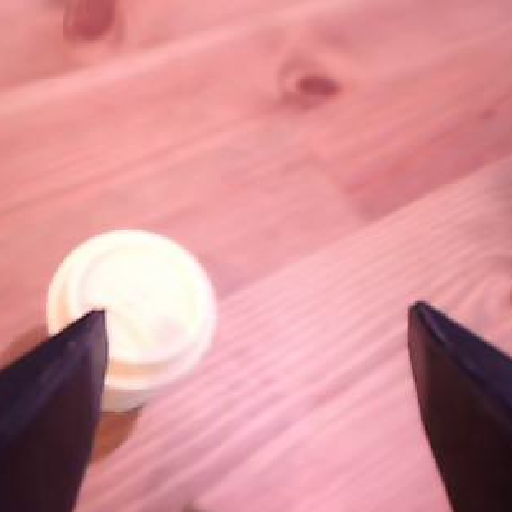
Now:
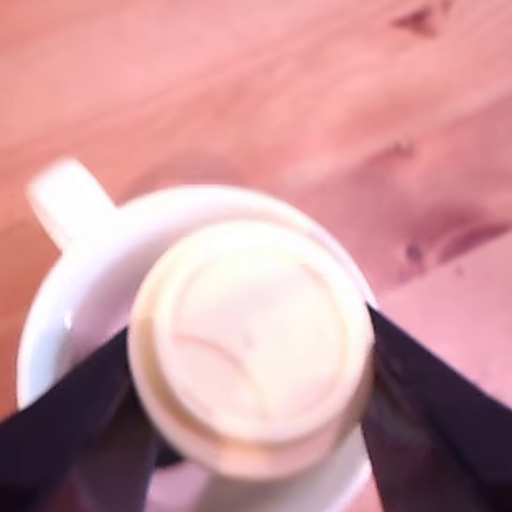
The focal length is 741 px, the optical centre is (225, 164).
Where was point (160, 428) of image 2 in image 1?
moved
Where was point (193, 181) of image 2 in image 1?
out of view
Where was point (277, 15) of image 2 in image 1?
out of view
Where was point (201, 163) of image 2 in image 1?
out of view
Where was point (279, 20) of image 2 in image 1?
out of view
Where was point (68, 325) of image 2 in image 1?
out of view
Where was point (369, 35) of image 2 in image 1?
out of view
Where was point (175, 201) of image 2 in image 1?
out of view
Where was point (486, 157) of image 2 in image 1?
out of view
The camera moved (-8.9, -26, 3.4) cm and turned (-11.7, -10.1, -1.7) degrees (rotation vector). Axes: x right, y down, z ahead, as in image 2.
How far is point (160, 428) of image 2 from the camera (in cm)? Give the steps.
Match in image 1: it moved, so can't triangulate
Depth by eye ≈ 10.0 cm
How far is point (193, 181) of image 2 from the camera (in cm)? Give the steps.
Match in image 1: out of view, so can't triangulate
Depth by eye ≈ 26.7 cm
